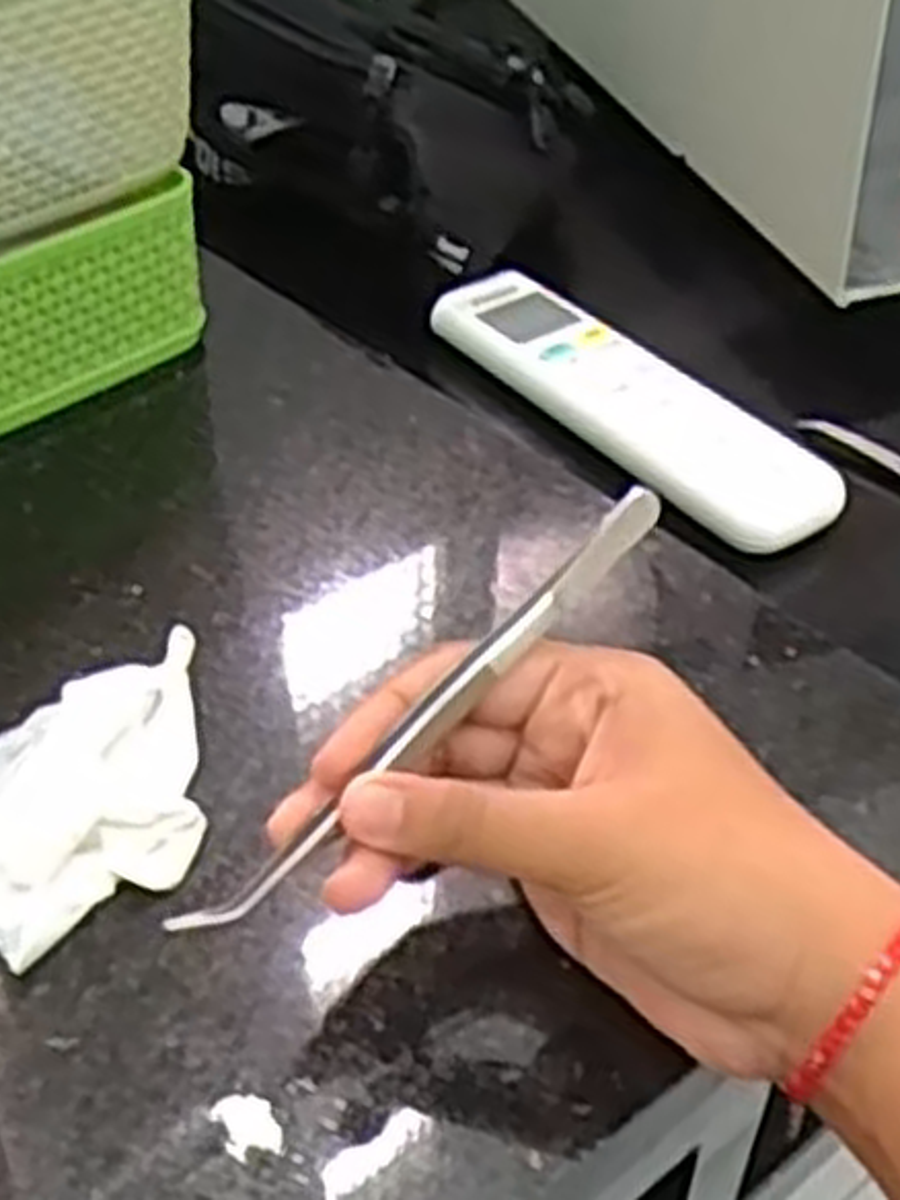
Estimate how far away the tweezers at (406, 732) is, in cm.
33.4
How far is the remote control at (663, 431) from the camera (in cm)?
55.6
